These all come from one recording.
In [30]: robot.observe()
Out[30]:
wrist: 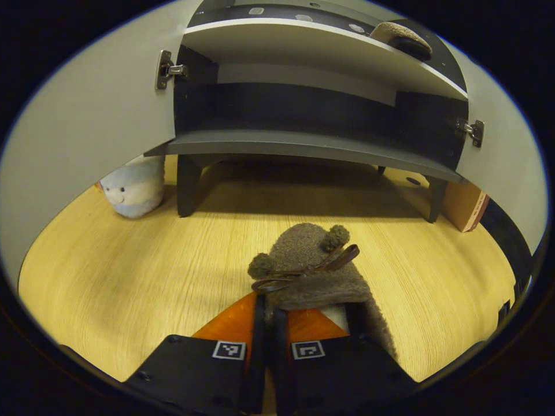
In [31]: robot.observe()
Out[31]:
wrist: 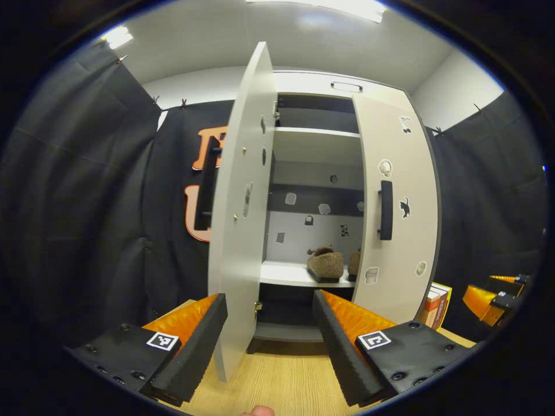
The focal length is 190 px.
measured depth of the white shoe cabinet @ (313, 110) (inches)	24
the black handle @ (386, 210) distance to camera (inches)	15
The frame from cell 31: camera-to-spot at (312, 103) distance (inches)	22
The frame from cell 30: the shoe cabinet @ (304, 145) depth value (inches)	8
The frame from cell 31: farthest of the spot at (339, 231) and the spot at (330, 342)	spot at (339, 231)
